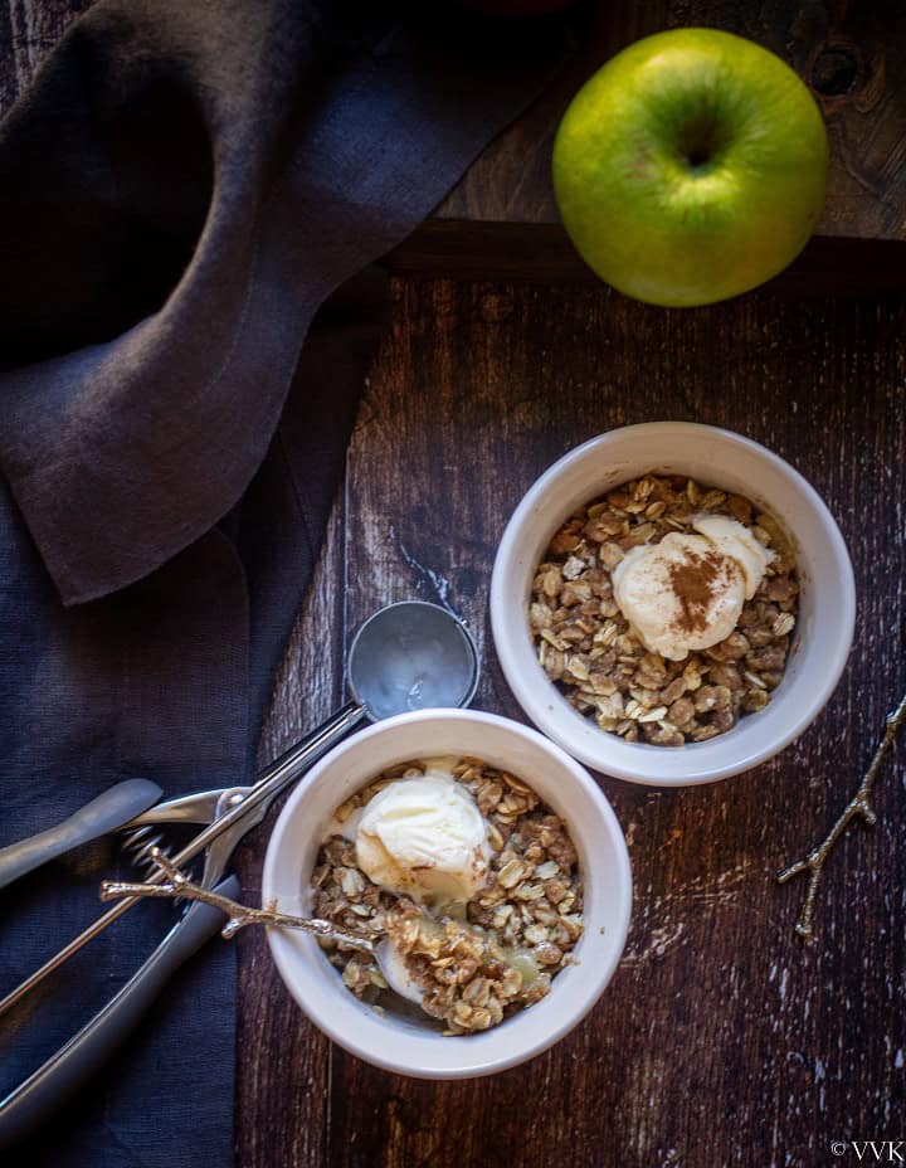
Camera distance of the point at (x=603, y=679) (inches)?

18.8 inches.

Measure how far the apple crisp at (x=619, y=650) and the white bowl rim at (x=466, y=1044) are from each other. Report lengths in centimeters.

11.7 centimeters.

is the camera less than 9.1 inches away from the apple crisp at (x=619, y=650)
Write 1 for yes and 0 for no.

0

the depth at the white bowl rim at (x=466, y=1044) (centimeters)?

45.5 centimeters.

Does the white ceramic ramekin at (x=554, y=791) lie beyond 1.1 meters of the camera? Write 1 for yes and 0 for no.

0

